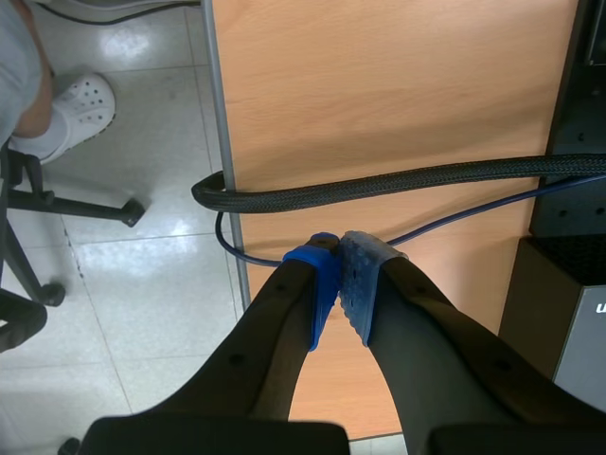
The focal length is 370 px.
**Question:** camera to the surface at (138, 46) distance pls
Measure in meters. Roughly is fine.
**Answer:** roughly 0.85 meters

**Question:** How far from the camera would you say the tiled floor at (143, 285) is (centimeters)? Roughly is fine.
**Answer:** roughly 111 centimeters

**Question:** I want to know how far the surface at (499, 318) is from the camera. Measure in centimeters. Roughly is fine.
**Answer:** roughly 34 centimeters

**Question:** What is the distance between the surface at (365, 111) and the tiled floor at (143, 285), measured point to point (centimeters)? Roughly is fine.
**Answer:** roughly 103 centimeters

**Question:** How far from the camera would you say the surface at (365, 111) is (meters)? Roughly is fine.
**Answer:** roughly 0.26 meters

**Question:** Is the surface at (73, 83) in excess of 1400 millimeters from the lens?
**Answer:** no

